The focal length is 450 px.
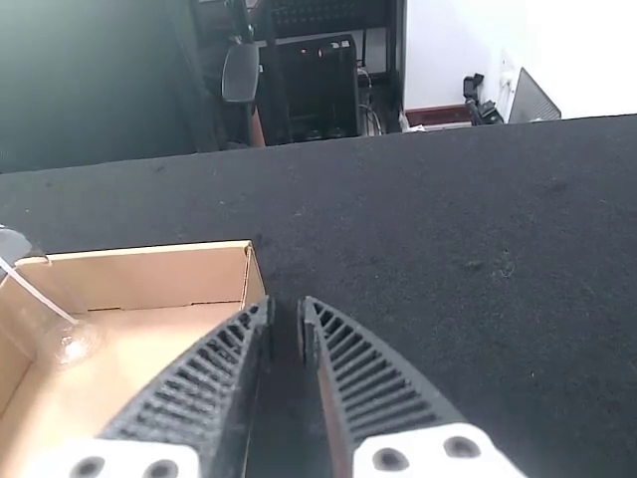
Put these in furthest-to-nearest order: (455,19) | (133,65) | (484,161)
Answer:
(455,19), (133,65), (484,161)

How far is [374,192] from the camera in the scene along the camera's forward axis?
35.3cm

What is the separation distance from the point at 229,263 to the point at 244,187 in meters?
0.134

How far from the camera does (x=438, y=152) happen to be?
377 millimetres

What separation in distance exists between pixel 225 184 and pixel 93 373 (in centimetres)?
18.0

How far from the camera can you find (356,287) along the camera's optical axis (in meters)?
0.291

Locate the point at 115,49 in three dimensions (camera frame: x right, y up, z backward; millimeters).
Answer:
(-254, 238, -587)

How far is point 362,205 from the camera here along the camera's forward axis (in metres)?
0.345

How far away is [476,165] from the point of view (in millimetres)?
361

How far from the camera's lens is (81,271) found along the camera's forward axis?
26.9 cm

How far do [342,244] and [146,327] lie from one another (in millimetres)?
141

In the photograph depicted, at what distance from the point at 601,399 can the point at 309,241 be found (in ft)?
0.634

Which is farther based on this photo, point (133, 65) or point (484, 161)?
point (133, 65)

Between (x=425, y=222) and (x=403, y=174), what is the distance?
57 mm

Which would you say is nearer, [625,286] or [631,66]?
[625,286]

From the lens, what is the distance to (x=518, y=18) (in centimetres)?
122.3

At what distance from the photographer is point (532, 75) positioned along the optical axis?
1.127 metres

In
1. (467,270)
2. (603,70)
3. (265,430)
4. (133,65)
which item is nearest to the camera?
(265,430)

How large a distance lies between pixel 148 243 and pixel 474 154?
27.0 cm

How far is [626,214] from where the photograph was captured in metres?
0.306

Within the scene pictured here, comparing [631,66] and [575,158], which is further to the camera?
[631,66]

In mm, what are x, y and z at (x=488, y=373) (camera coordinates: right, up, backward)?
(93, -74, -240)

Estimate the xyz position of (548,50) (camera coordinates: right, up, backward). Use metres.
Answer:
(0.532, 0.413, -1.020)
